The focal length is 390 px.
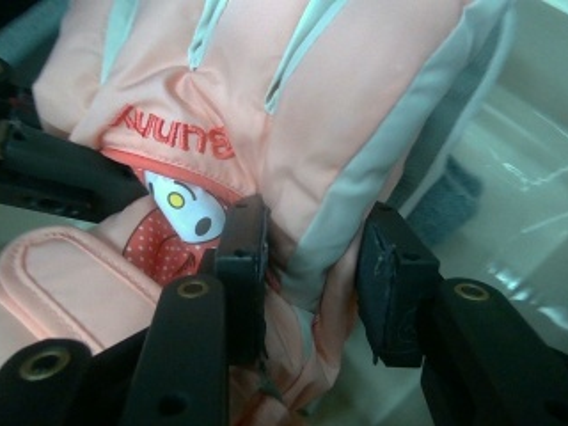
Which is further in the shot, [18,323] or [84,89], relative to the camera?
[84,89]

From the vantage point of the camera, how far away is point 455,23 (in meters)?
0.066

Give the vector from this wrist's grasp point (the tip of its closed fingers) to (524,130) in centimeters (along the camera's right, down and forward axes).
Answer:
(10.7, -4.5, 7.0)

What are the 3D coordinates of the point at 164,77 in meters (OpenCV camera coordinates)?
(-0.026, -0.030, 0.083)

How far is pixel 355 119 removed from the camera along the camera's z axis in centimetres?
7.5

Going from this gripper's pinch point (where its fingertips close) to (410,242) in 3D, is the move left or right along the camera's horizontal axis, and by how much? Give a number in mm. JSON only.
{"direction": "right", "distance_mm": 21}

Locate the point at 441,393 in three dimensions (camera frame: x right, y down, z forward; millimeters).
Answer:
(27, 31, 67)

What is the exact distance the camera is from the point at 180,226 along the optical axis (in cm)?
8.4

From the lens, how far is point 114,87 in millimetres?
88

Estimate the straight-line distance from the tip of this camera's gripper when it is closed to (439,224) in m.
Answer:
0.068

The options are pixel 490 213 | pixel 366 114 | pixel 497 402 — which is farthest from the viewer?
pixel 490 213

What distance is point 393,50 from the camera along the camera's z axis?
6.9 centimetres

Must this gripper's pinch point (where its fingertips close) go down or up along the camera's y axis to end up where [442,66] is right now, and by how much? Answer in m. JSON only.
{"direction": "up", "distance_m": 0.033}

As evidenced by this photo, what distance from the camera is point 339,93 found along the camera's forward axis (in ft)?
0.246

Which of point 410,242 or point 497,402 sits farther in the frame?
point 410,242

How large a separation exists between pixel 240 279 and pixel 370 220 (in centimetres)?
3.4

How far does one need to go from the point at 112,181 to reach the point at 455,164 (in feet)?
0.432

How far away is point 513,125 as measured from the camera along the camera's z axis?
0.184 metres

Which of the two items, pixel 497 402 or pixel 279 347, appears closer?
pixel 497 402

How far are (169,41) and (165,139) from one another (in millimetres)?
21

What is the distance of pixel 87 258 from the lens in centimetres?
8.4

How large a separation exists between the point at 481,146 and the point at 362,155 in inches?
5.27

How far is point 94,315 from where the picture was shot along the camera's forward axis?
0.257ft

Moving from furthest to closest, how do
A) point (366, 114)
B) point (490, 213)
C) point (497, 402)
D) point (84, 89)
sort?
point (490, 213)
point (84, 89)
point (366, 114)
point (497, 402)

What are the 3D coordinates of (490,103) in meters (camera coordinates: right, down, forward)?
(0.100, -0.053, 0.189)

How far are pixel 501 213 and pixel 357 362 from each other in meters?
0.091

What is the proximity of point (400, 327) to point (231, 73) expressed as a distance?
64 millimetres
